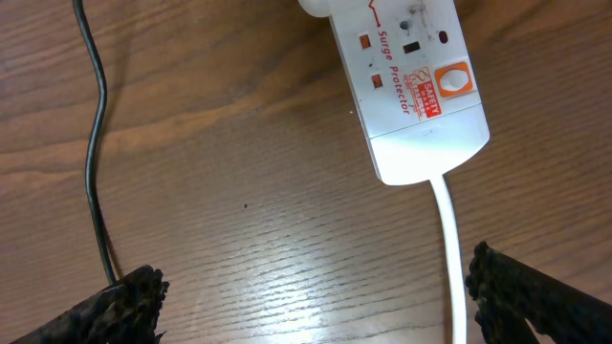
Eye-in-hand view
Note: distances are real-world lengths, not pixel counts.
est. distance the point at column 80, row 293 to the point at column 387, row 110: 10.0 inches
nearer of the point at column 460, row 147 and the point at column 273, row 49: The point at column 460, row 147
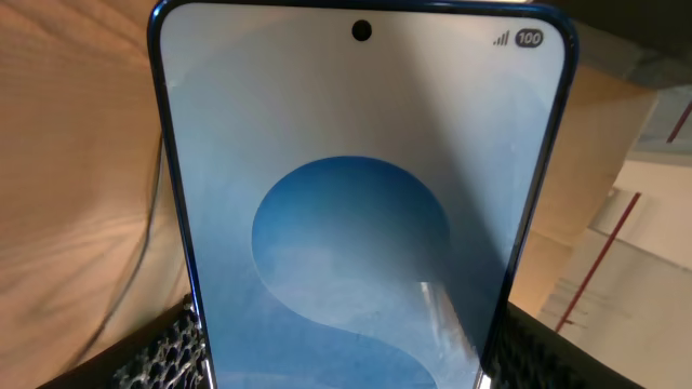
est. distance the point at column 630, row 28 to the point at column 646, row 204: 88.5 inches
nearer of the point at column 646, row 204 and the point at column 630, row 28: The point at column 630, row 28
